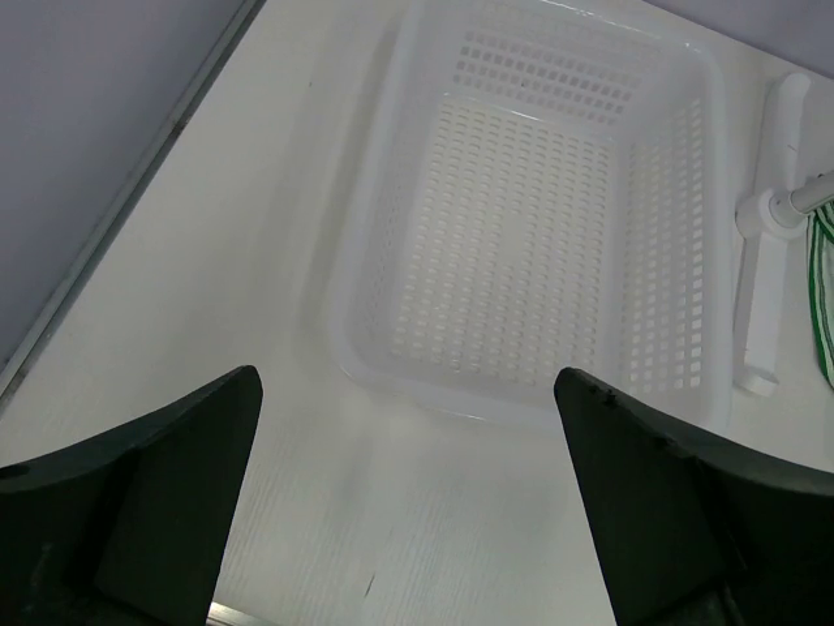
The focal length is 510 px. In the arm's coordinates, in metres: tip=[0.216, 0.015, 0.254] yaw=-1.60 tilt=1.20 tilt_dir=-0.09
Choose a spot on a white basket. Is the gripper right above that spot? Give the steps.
White basket: pixel (540, 222)
Spot straight below the gripper: (364, 448)
Error right in the picture: about 0.148 m
Error up in the picture: about 0.200 m
Picture right, in the arm's axes = (cos(yaw), sin(yaw)) = (cos(-1.60), sin(-1.60)) = (-0.029, -1.000)
Picture up, in the arm's axes = (-sin(yaw), cos(yaw)) = (1.000, -0.029)
Move = error right * picture right + error up * picture up = 0.148 * (-0.029, -1.000) + 0.200 * (1.000, -0.029) = (0.196, -0.154) m
Target = tip + move = (0.216, 0.015) + (0.196, -0.154) = (0.412, -0.139) m
Length of the move = sqrt(0.196^2 + (-0.154)^2) = 0.249 m
Lined up (within 0.02 m)? 0.249 >= 0.02, so no
